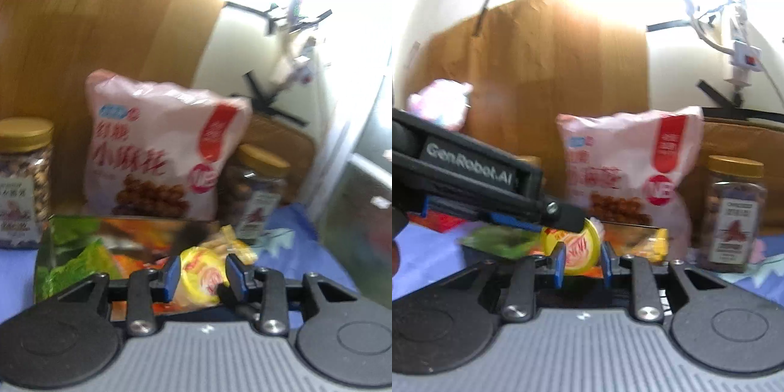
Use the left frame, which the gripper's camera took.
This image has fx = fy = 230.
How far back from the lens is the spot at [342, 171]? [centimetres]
49.0 centimetres
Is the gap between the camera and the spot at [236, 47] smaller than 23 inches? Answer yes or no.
yes
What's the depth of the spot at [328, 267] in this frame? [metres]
0.393 metres
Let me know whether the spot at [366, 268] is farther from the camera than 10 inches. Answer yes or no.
yes
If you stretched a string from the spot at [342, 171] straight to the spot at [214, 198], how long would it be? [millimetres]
382 millimetres
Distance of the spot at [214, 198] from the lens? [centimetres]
35.3 centimetres
